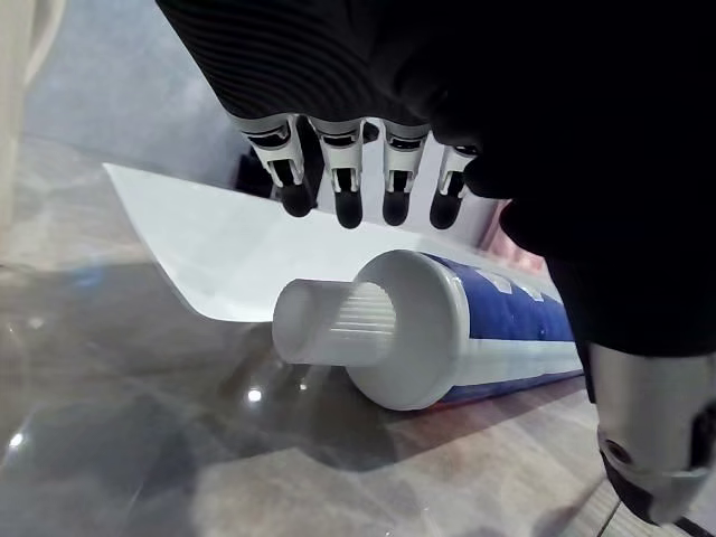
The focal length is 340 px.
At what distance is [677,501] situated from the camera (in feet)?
0.278

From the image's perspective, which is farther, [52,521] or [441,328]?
[441,328]

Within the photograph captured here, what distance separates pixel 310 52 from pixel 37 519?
0.141m

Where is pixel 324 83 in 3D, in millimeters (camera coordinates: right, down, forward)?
(-10, -45, 79)

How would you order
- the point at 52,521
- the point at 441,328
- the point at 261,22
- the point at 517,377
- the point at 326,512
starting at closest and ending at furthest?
the point at 261,22, the point at 52,521, the point at 326,512, the point at 441,328, the point at 517,377

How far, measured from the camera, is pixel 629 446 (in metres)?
0.086

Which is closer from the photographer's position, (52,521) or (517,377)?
(52,521)

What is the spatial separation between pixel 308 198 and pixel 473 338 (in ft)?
0.323

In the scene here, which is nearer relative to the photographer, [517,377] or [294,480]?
[294,480]

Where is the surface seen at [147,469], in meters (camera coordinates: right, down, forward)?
(-0.076, 0.065, 0.116)

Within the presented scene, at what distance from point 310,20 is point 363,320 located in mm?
109

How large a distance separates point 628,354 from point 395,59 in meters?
0.077

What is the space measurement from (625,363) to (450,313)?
0.074m

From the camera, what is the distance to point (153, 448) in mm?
123

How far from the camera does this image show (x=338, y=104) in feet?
0.284

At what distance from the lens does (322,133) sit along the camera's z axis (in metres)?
0.136

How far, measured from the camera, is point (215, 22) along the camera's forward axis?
0.068 metres

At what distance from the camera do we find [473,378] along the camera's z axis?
0.518 feet

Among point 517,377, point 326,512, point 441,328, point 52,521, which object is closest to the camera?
point 52,521

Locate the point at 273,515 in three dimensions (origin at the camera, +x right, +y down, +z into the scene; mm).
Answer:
(-32, 80, 116)

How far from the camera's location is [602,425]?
91 millimetres

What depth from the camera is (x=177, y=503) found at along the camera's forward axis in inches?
4.32
